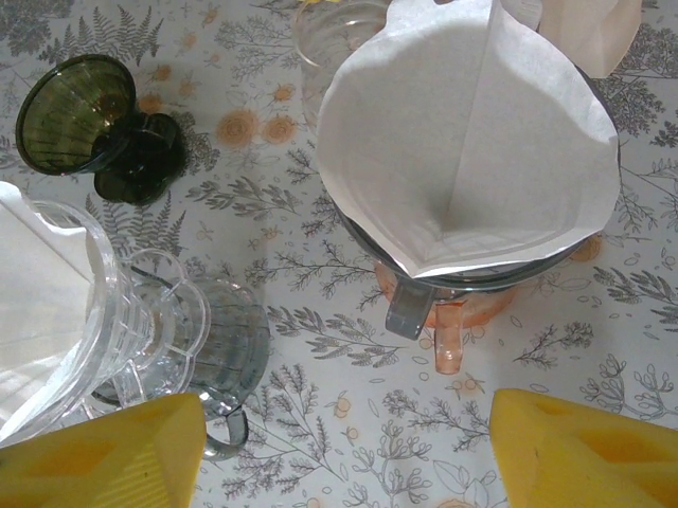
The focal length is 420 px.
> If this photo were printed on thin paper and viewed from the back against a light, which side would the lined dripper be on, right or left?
Right
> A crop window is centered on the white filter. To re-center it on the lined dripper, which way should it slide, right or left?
Left
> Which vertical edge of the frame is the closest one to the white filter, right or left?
Right
